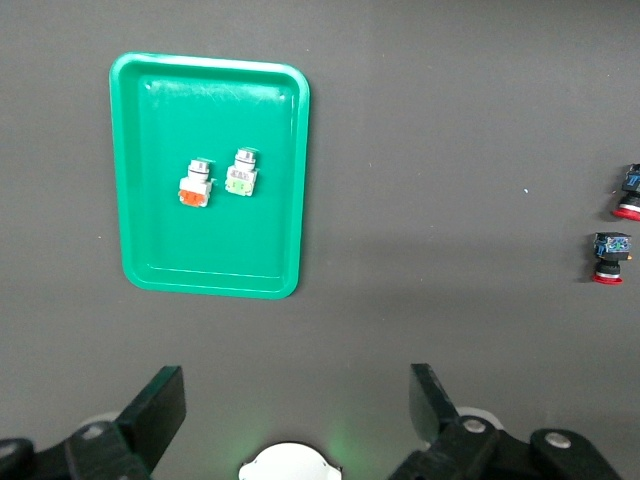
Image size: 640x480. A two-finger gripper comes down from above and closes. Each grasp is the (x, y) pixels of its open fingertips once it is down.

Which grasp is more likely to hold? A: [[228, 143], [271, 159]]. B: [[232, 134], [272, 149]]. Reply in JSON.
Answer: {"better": "A", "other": "slips"}

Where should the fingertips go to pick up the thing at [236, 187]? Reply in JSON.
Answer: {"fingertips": [[225, 164], [265, 176]]}

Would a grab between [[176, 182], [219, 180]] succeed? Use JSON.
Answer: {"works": true}

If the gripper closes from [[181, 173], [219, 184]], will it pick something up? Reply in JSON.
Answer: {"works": true}

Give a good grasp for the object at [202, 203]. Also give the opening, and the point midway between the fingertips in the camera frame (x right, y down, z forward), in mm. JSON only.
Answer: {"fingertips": [[178, 177], [220, 186]], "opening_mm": 61, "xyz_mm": [-180, -91, 562]}

